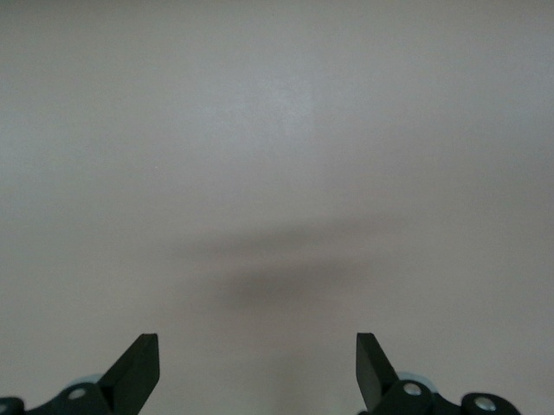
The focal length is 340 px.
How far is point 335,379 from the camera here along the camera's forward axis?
0.615m

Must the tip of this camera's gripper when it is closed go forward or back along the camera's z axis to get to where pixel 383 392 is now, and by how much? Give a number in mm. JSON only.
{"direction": "back", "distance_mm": 53}

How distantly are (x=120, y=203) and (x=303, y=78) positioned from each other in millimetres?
368

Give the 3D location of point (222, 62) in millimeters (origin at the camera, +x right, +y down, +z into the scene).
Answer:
(-90, -237, 531)

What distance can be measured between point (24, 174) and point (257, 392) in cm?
56.0

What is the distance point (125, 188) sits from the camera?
1.843 ft

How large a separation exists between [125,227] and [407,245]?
0.484 metres

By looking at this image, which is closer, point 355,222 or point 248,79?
point 248,79

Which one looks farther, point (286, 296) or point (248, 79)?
point (286, 296)

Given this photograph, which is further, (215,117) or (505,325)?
(505,325)

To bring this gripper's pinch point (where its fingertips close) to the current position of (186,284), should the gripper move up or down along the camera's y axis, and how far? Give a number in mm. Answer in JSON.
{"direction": "down", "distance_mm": 65}

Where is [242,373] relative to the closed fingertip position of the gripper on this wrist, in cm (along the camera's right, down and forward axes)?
(-5.7, 23.5, 44.9)

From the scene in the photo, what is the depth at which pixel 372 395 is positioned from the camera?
0.123 metres

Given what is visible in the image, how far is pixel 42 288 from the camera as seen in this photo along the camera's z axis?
0.588m

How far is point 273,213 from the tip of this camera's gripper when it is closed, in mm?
408

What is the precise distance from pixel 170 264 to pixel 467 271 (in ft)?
1.703

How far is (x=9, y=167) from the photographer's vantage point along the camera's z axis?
1.824 ft

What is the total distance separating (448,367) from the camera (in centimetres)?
61.1

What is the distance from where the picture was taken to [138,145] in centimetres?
55.1

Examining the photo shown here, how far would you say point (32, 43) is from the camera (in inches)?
20.71

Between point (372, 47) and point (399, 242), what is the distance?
322mm

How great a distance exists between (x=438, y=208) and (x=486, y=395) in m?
0.518

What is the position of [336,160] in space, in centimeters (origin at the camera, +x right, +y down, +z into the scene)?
(9.4, -8.4, 55.5)

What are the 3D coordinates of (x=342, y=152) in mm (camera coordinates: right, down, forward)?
(103, -97, 553)

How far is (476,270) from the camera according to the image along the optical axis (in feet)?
1.917
